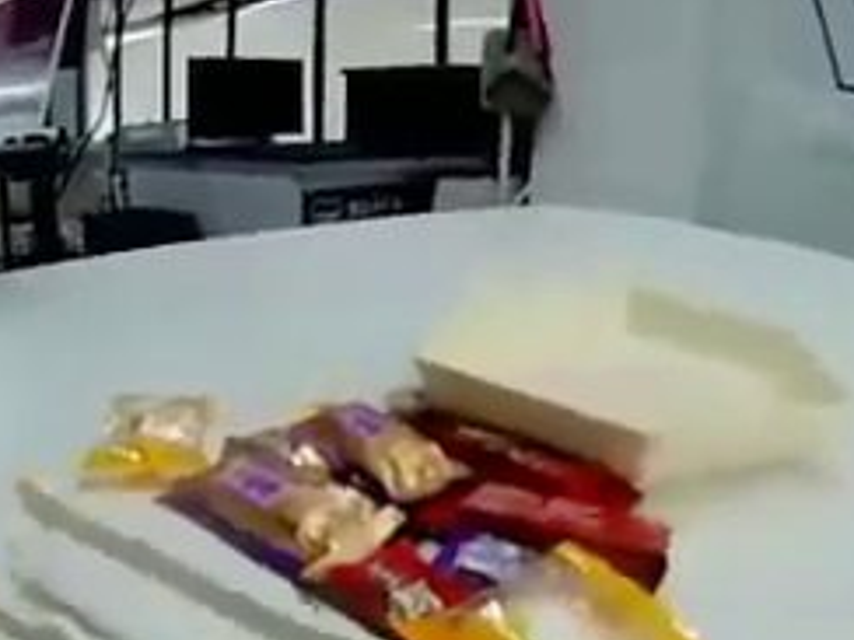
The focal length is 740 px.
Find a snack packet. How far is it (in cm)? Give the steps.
Position in the image: (159, 431)
Edges: (99, 442), (208, 442)
Size in pixels = 208 - 99 = 109 px
Actual size ≈ 4.5 cm
Depth = focal length × actual size / size in pixels = 740 × 4.5 / 109 = 30.6 cm
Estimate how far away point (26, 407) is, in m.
0.343
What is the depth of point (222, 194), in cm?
253.4
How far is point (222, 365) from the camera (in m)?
0.410
